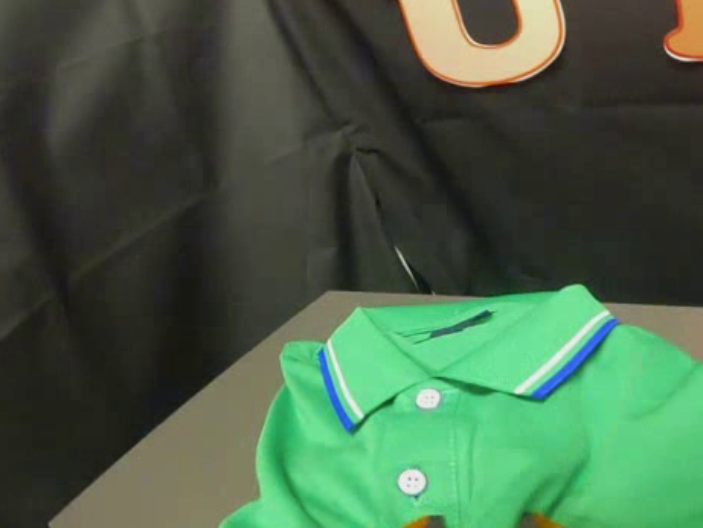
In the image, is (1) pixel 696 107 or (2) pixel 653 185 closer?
(1) pixel 696 107

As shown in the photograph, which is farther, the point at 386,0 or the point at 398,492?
the point at 386,0

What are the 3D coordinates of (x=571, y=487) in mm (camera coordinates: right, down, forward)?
(68, 83, 132)

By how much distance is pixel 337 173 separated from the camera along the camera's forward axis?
92.6cm

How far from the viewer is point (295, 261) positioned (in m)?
0.882

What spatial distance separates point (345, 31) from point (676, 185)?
0.680m

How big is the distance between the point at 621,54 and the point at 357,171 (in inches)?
21.14

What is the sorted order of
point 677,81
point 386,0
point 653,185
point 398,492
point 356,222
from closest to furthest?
point 398,492, point 677,81, point 653,185, point 386,0, point 356,222

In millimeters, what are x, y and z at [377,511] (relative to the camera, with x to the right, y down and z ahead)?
(4, 96, 149)

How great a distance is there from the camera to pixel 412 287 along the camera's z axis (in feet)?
3.398

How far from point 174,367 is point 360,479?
2.129 ft

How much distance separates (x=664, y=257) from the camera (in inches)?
27.86

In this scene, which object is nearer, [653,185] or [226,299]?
[653,185]

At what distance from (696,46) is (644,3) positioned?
106mm

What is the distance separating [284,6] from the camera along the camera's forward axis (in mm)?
799

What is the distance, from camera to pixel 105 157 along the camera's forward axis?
0.647 meters

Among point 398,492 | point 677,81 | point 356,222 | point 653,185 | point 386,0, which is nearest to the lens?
point 398,492

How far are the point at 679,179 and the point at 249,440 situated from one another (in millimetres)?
722

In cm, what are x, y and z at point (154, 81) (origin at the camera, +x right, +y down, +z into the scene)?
(-33.0, -33.1, 67.9)

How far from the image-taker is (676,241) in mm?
680

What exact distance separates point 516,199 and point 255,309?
0.510 metres

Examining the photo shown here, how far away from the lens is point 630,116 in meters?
0.637

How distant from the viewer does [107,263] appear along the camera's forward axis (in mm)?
663
